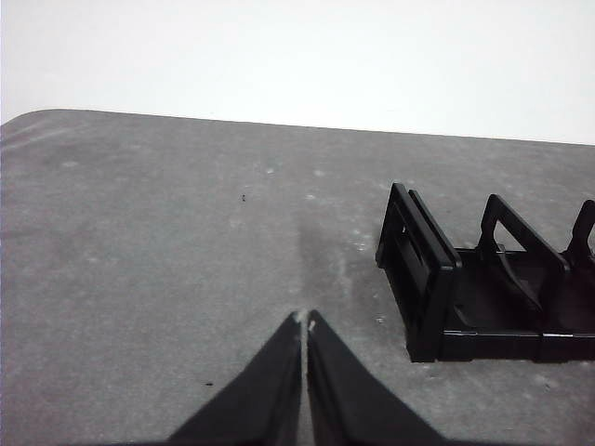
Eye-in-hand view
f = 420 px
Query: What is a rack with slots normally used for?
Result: It is normally used to hold items upright and keep them separated.
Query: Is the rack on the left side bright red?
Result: No, the rack is black and it is on the right side.
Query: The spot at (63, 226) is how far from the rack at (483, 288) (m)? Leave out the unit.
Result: 0.374
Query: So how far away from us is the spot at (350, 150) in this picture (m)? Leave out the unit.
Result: 0.633
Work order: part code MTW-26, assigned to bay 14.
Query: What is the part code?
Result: The part code is MTW-26.
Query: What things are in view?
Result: A black slotted rack, a grey speckled surface, a plain white background and a blurry dark gripper at the bottom edge are in view.
